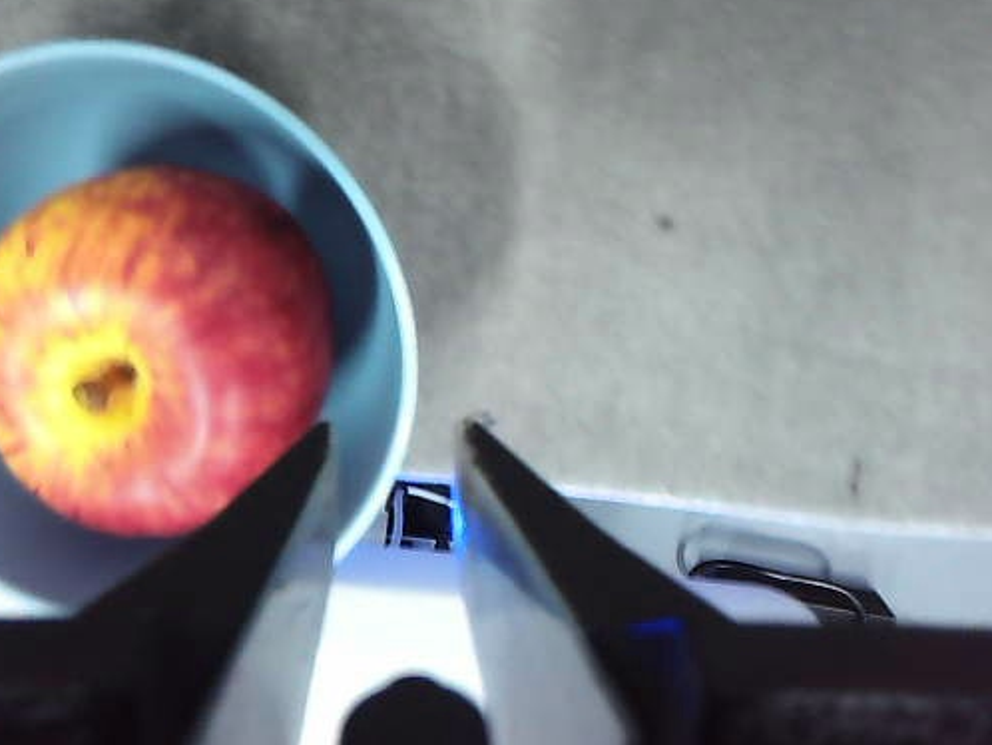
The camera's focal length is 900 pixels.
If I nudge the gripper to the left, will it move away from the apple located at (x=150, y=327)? no
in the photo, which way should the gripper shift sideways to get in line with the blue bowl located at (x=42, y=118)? left
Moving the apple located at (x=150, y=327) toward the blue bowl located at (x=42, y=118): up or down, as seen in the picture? up
